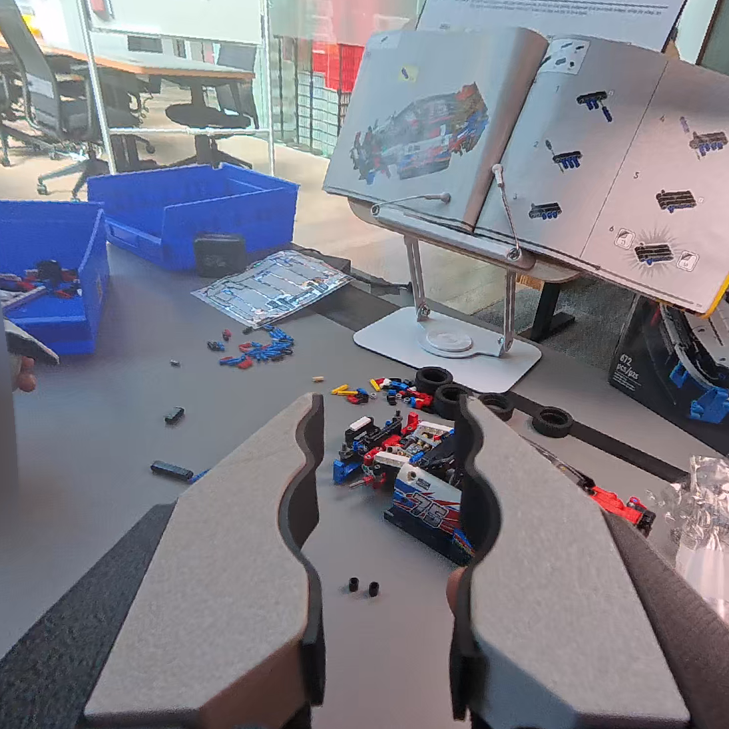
Of the manual @ (571, 156) and the point at (39, 315), the one sitting further away is the point at (39, 315).
Measured from the camera, the point at (32, 129) is 485.1 centimetres away.
The actual distance between the point at (50, 538) and the point at (39, 315) is close to 42.9 centimetres.
The estimated depth of the point at (50, 538) from the camera is 41.3 centimetres.
